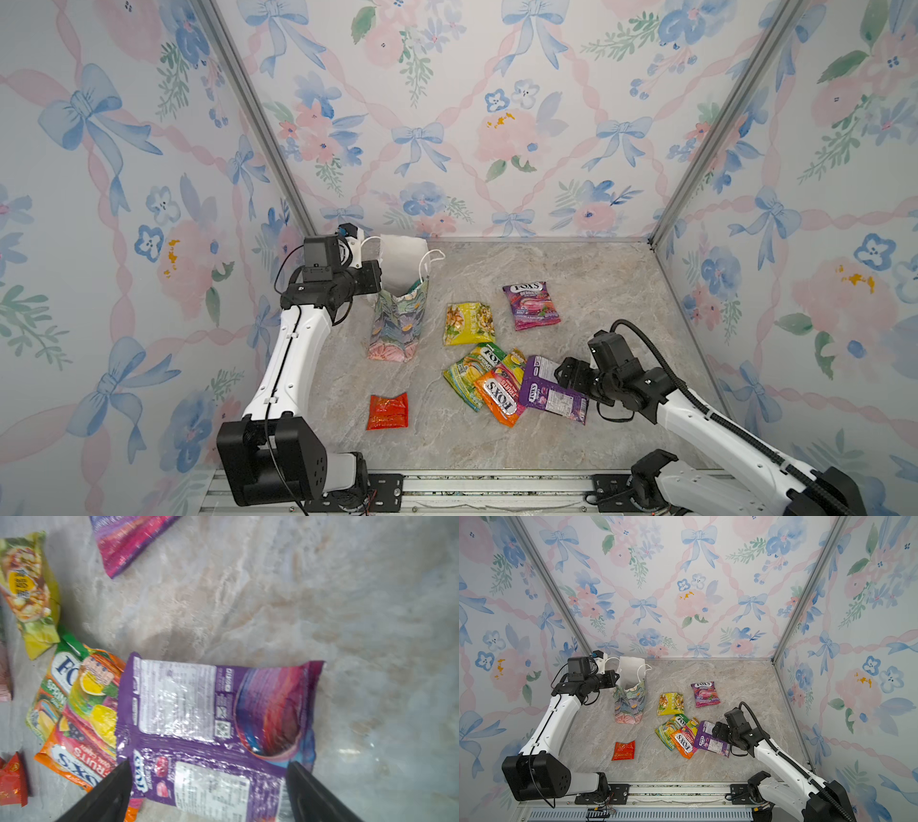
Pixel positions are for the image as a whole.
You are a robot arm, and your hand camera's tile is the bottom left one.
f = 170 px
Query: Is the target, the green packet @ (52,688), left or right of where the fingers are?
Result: Left.
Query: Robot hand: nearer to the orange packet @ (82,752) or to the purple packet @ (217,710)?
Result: The purple packet.
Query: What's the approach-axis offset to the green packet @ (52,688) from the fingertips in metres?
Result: 0.122 meters.
